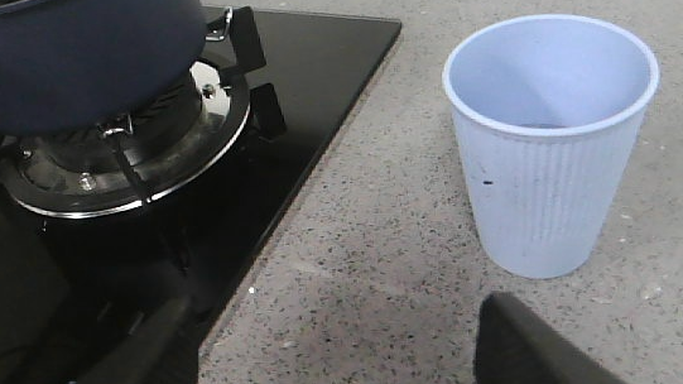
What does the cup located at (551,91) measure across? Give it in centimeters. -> Approx. 7.7 cm.
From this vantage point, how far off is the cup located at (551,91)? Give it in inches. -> Approx. 11.6 in.
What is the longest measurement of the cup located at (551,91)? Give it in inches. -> Approx. 4.6 in.
